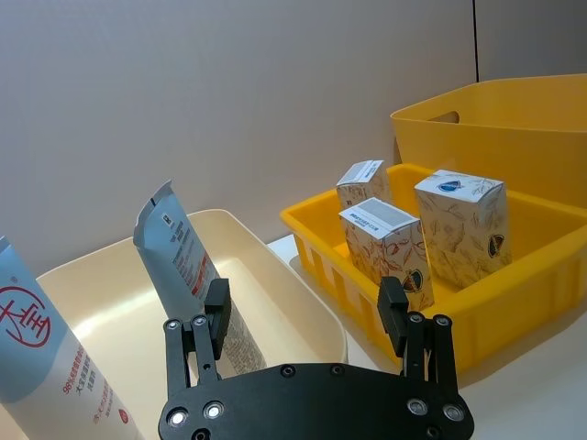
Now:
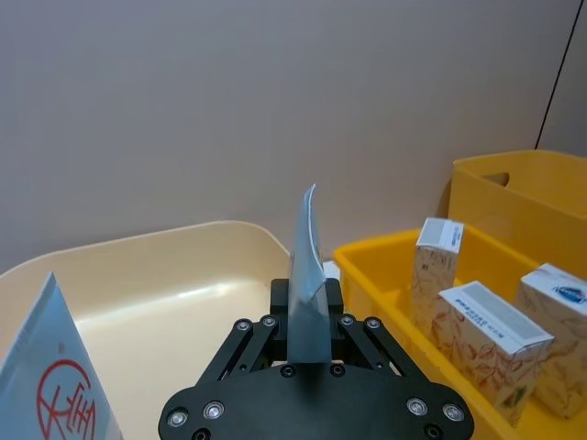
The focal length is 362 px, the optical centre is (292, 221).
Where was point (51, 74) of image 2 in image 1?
[23, 127]
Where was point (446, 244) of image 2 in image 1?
[360, 177]
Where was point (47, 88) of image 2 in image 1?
[23, 138]
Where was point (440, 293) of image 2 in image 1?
[340, 214]
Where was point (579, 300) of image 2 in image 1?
[454, 188]
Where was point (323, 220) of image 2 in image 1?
[283, 194]
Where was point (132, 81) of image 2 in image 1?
[84, 117]
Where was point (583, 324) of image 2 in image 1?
[459, 206]
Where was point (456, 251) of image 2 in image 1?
[366, 181]
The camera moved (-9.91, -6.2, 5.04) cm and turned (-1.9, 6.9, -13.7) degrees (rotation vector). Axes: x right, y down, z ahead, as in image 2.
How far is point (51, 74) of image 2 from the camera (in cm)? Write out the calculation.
Same point in image 1: (23, 127)
Lens distortion: small
Without the rotation = (23, 127) rotated by (1.9, -6.9, 13.7) degrees = (-19, 30)
Shift in x = -19 - 51 = -70 px
Pixels from centre = -19 - 292 = -311 px
Depth = (focal length * move right - pixels from centre * move ahead) / shift = (362 * (-9.91) - (-311) * 5.04) / (-70) = (-3587.42 - (-1567.44)) / (-70) = -2019.98 / (-70) = 28.9 cm
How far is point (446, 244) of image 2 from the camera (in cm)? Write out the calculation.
Same point in image 1: (360, 177)
Lens distortion: small
Without the rotation = (360, 177) rotated by (1.9, -6.9, 13.7) degrees = (326, 178)
Shift in x = 326 - 446 = -120 px
Pixels from centre = 326 - 292 = 34 px
Depth = (focal length * move right - pixels from centre * move ahead) / shift = (362 * (-9.91) - 34 * 5.04) / (-120) = (-3587.42 - 171.36) / (-120) = -3758.78 / (-120) = 31.3 cm
